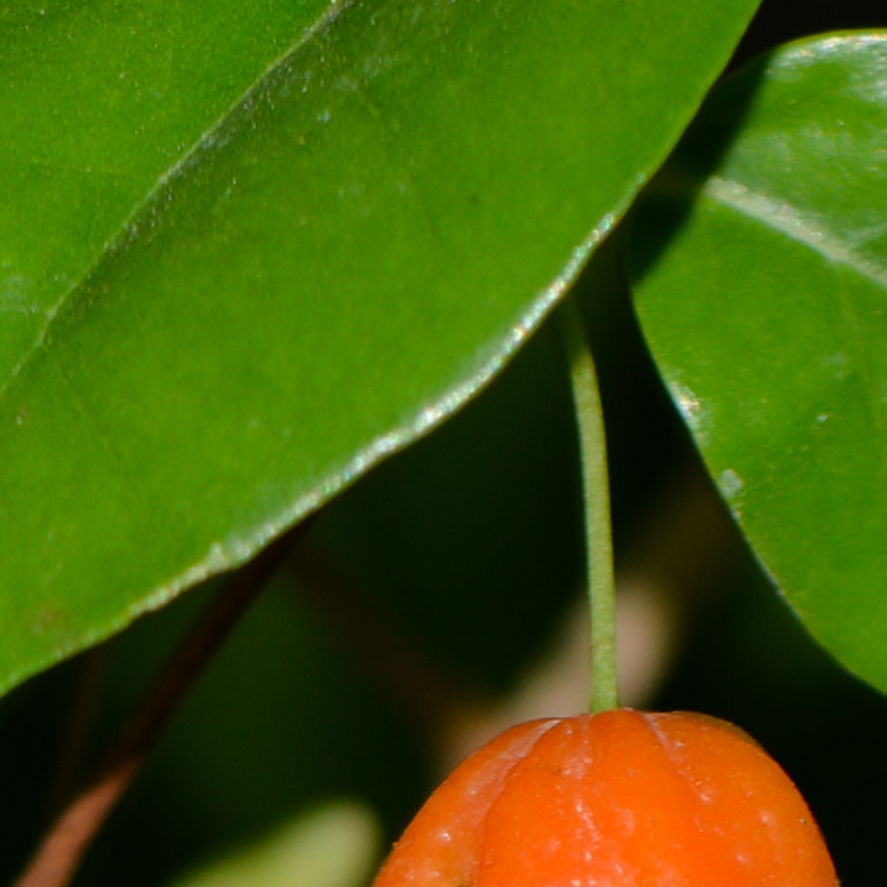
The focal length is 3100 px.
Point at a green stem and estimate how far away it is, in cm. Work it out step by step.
Pixel: (594, 506)
Edges: (572, 292), (609, 710)
Size in pixels = √((609 − 572)² + (710 − 292)²) = 420 px
Actual size ≈ 2.0 cm
Depth = focal length × actual size ÷ size in pixels = 3100 × 2.0 ÷ 420 = 14.8 cm
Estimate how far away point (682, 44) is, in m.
0.125
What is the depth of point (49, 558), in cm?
12.3
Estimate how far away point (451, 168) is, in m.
0.125
